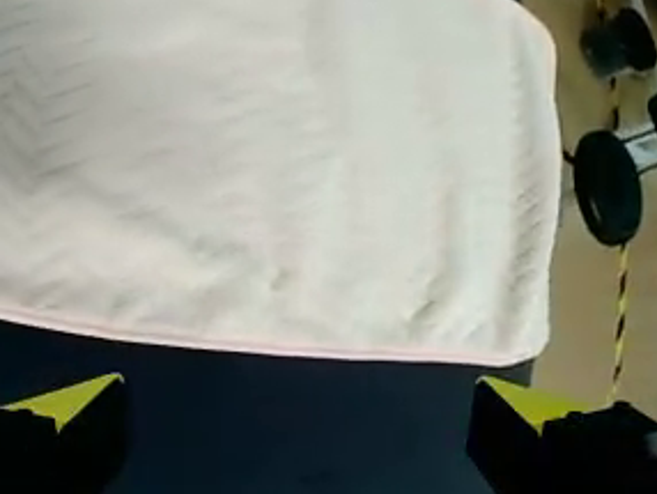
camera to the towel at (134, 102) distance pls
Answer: 270 millimeters.
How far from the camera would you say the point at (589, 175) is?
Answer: 1046 millimeters.
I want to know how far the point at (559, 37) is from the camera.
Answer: 1554 millimeters.
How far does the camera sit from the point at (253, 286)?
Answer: 289 millimeters.
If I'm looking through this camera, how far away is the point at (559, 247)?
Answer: 1457 millimeters.
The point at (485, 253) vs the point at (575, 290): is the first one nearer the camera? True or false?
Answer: True.
